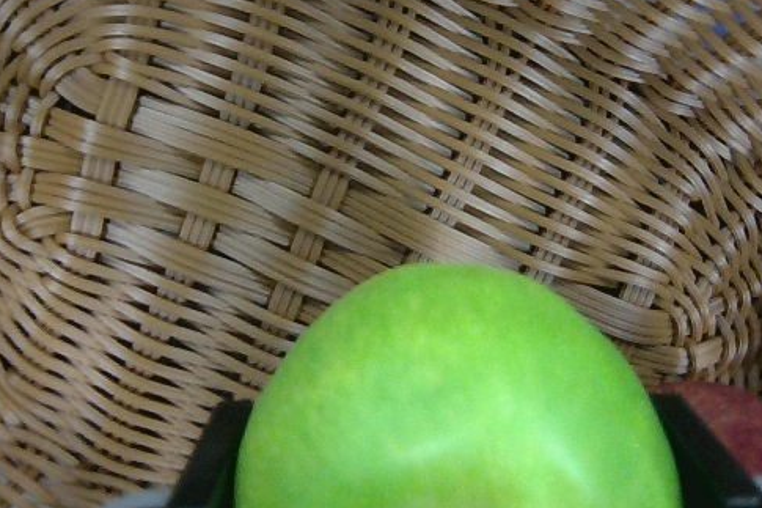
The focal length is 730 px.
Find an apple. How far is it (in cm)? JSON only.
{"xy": [453, 403], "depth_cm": 11.6}
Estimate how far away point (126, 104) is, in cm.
20.3
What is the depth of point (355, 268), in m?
0.22
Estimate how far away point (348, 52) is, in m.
0.21
